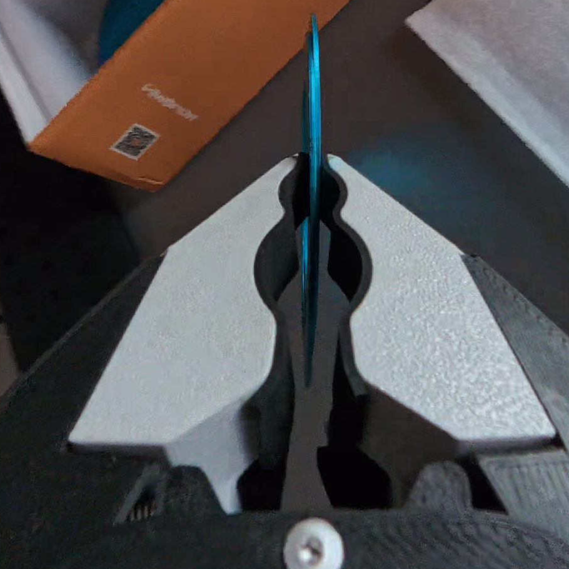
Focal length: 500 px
- the spot at pixel column 306, row 142 distance from lens: 19.9cm.
- camera range to the spot at pixel column 513, row 568: 5.3cm.
- depth reading for the spot at pixel column 398, row 57: 24.2cm.
- camera-to-spot at pixel column 401, row 77 distance: 24.0cm.
- the spot at pixel column 372, row 211 camera depth: 10.6cm.
- est. distance the spot at pixel column 401, row 77 to the spot at pixel column 398, row 57: 1.2cm.
- camera range to the spot at pixel column 241, row 436: 7.5cm.
- the spot at pixel column 444, row 49 depth (from camera): 22.7cm.
